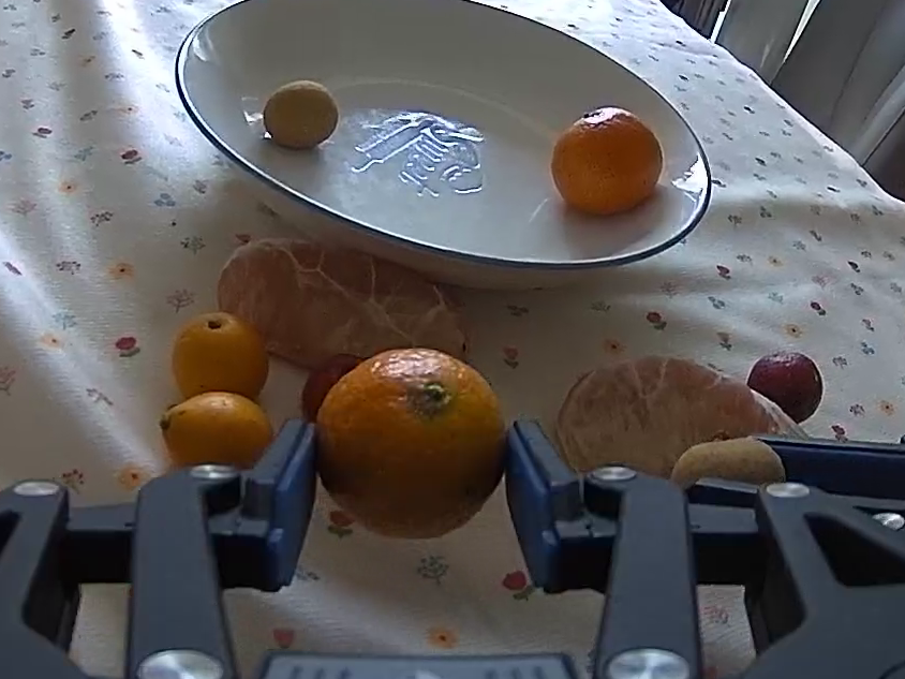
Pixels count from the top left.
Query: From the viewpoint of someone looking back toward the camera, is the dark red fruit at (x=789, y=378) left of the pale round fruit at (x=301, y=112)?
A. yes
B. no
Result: A.
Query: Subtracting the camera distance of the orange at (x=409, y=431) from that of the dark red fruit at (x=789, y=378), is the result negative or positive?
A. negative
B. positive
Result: B.
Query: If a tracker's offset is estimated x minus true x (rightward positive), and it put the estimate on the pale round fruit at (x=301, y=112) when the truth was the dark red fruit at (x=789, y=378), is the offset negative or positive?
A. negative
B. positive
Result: A.
